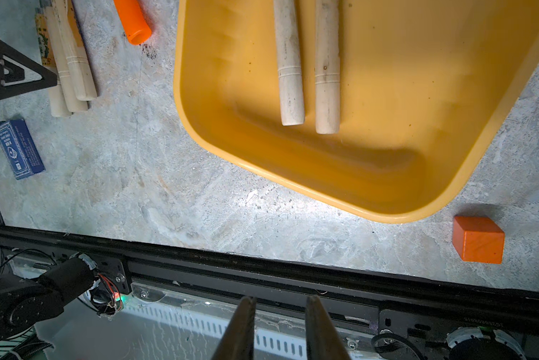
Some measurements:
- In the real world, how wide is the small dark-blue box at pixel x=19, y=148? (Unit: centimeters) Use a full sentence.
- A gripper closing on the small dark-blue box at pixel x=19, y=148 needs an opening of about 5.4cm.
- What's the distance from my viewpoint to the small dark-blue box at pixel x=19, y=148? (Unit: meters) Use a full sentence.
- In this image, the depth of the small dark-blue box at pixel x=19, y=148 is roughly 0.413m.
